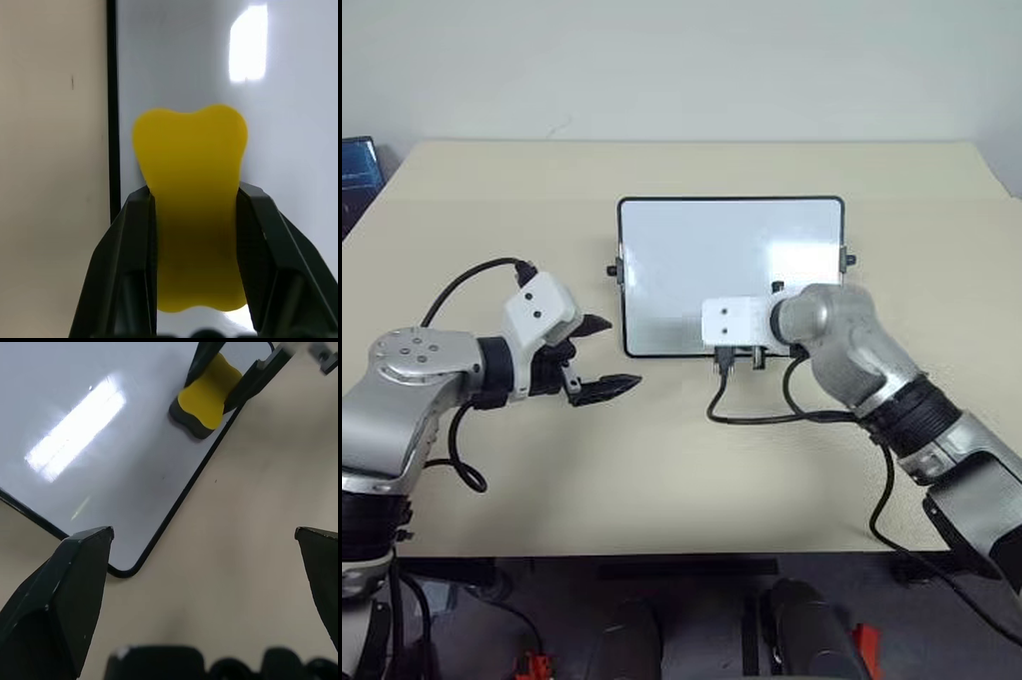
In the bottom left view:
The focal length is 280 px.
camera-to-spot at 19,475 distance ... 14.9 centimetres
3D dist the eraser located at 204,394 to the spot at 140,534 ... 10.5 centimetres
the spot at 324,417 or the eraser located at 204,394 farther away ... the spot at 324,417
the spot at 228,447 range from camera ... 21.2 centimetres
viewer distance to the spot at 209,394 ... 19.1 centimetres
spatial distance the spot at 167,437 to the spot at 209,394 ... 4.2 centimetres
